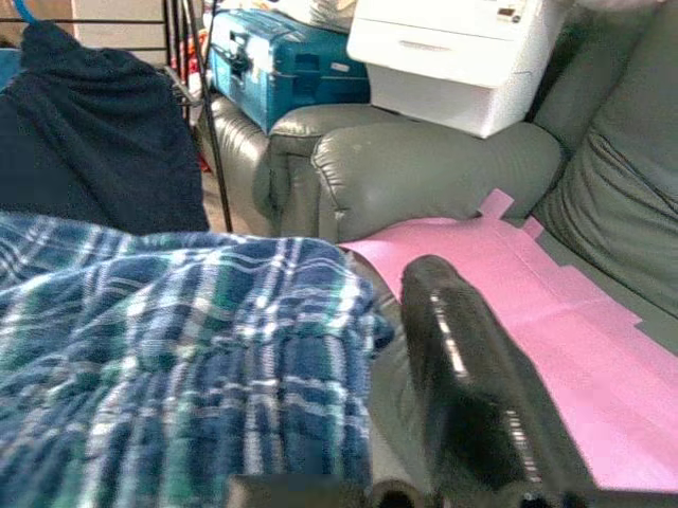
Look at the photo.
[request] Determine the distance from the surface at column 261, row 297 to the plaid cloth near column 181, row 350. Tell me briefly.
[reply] Straight line: 0.023 m.
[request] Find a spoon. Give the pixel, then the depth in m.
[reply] There isn't a spoon in this view.
